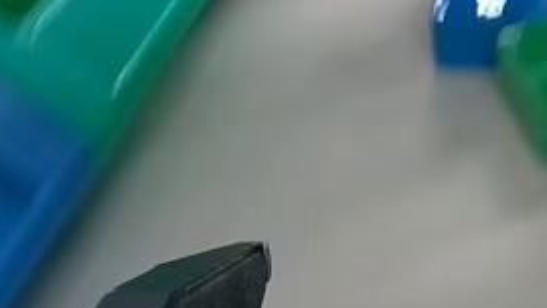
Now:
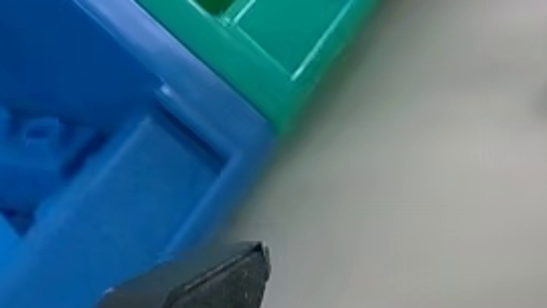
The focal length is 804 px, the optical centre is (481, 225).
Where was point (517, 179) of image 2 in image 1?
[382, 176]
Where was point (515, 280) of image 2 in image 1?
[386, 289]
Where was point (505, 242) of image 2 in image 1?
[372, 247]
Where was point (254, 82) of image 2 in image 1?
[65, 96]
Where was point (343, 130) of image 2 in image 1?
[187, 138]
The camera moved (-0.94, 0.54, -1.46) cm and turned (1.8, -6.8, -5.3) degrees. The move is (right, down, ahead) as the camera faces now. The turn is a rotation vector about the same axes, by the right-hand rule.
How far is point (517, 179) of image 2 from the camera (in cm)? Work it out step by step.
In image 1: (382, 176)
Lens distortion: small
Corrected for the turn = (382, 176) rotated by (-1.8, 6.8, 5.3) degrees = (482, 197)
Shift in x = 482 - 517 = -35 px
Pixels from centre = 482 - 481 = 1 px
Depth = (focal length × move right - pixels from centre × move ahead) / shift = (804 × (-0.94) - 1 × (-1.46)) / (-35) = (-755.76 - (-1.46)) / (-35) = -754.3 / (-35) = 21.6 cm
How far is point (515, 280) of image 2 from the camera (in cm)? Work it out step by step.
In image 1: (386, 289)
Lens distortion: small
Corrected for the turn = (386, 289) rotated by (-1.8, 6.8, 5.3) degrees = (475, 309)
Shift in x = 475 - 515 = -40 px
Pixels from centre = 475 - 481 = -6 px
Depth = (focal length × move right - pixels from centre × move ahead) / shift = (804 × (-0.94) - (-6) × (-1.46)) / (-40) = (-755.76 - 8.76) / (-40) = -764.52 / (-40) = 19.1 cm
